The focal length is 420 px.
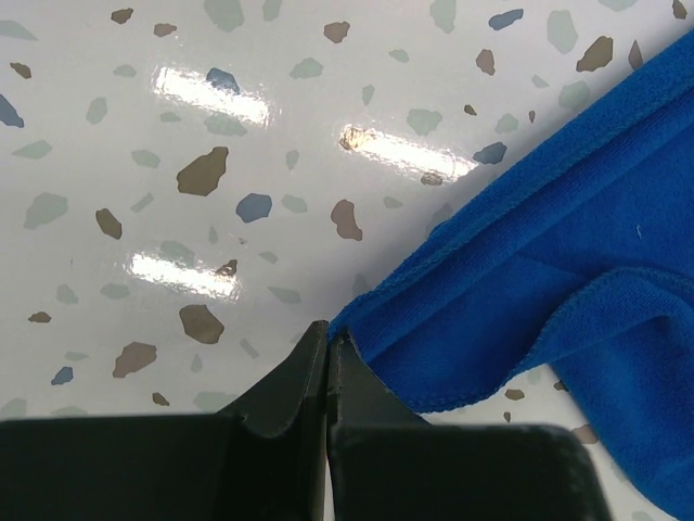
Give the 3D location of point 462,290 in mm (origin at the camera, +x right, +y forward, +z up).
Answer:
(48, 188, -12)

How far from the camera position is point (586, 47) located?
190 millimetres

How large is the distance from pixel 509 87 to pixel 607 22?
5.4 centimetres

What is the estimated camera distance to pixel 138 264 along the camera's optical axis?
18.2 centimetres

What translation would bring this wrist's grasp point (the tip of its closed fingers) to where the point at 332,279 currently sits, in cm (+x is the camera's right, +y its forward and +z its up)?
(-0.2, 4.5, 1.7)

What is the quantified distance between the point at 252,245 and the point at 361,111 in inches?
2.98

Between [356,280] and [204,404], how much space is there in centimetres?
9.1

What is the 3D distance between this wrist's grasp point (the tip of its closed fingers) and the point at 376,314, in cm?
3.6

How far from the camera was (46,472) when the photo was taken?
0.101 ft

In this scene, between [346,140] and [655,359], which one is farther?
[655,359]

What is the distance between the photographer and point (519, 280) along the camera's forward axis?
0.199m

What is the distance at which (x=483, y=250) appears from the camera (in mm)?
186

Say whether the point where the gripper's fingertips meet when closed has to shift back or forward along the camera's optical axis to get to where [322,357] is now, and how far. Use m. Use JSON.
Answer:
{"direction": "back", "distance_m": 0.038}

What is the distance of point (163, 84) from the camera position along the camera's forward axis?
0.565 ft

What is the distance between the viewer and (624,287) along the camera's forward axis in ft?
0.619

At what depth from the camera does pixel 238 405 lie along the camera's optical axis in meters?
0.082

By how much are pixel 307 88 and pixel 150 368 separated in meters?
0.142

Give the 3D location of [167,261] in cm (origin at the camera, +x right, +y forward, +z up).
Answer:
(-8.1, 18.3, 0.1)

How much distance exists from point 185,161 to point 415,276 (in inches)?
4.27

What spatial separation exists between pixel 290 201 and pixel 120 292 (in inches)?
3.30

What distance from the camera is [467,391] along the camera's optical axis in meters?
0.207

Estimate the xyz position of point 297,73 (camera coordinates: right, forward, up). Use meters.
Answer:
(-0.024, 0.178, 0.080)

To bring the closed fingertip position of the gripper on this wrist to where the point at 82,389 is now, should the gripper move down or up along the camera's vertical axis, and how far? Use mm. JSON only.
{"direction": "down", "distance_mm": 32}

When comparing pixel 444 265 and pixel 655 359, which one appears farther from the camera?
pixel 655 359

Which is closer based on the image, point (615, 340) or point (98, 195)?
point (98, 195)
